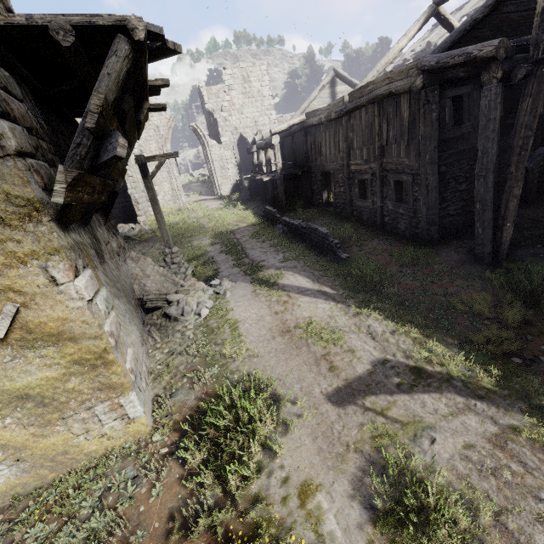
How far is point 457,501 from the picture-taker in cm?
321

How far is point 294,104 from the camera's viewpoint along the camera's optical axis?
6141 cm

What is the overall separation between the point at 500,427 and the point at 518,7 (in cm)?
1279

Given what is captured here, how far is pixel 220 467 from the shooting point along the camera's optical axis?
3920 mm

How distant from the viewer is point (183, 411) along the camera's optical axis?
5.22 metres

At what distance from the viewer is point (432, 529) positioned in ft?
9.45

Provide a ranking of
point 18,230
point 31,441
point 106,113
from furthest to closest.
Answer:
1. point 31,441
2. point 106,113
3. point 18,230

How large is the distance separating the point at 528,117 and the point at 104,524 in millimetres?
11685

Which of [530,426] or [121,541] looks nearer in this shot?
[121,541]

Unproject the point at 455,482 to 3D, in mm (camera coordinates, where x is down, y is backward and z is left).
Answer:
(2612, -3377, -2274)

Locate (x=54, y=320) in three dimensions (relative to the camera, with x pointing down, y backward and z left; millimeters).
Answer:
(686, -3883, 3100)

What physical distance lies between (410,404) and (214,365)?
3978mm

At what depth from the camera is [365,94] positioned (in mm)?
11344

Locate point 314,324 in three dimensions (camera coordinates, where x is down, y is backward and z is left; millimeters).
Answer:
(1291, -6715, -1060)

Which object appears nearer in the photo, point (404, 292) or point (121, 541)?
point (121, 541)

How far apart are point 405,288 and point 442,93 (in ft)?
21.4

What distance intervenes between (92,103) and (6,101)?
1.16 metres

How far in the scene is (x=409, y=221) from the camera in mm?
10688

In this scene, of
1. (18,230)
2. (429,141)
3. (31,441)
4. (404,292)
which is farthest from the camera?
(429,141)

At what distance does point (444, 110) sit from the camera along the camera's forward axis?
29.5ft

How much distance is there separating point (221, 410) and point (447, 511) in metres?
3.17

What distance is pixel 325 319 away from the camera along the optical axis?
22.7 feet

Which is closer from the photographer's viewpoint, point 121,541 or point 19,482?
point 121,541
